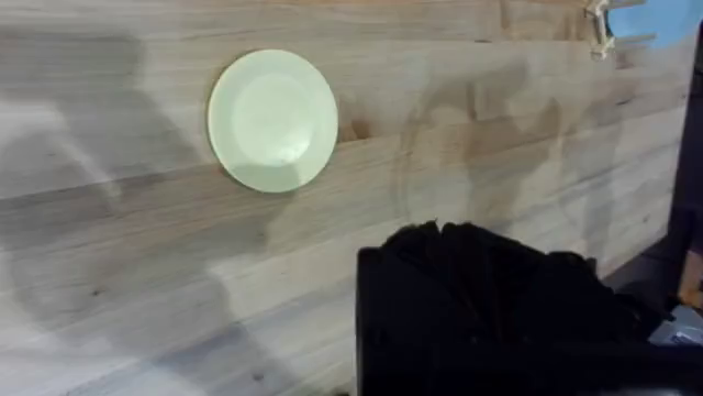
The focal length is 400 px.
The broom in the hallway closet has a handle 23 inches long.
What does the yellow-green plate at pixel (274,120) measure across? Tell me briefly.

For the yellow-green plate at pixel (274,120), the width is 113 millimetres.

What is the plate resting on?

The plate is on a wooden surface.

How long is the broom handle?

23 inches

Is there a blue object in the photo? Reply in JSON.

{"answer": "yes"}

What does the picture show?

A wooden surface seen from above with a pale round plate, shadows, a dark gripper at the bottom and a blue object in the top right corner.

